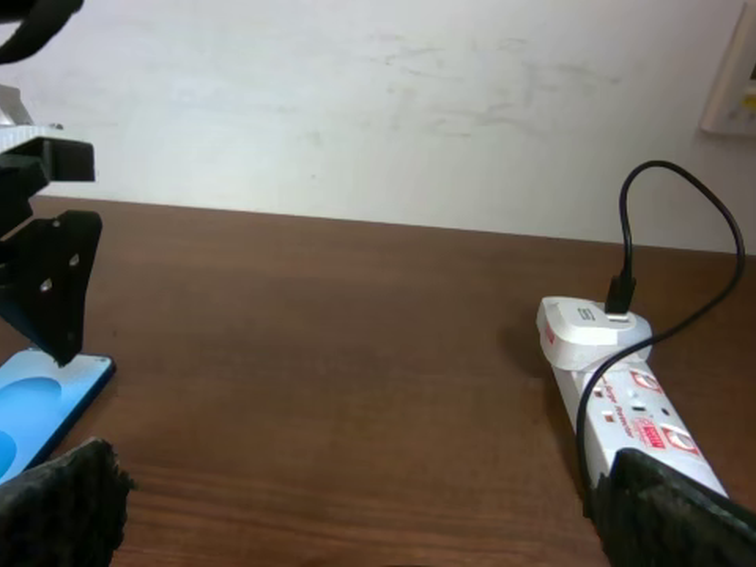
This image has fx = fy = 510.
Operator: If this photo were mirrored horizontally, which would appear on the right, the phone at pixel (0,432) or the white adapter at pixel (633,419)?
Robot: The phone.
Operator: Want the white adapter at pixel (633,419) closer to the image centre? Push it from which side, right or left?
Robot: Right.
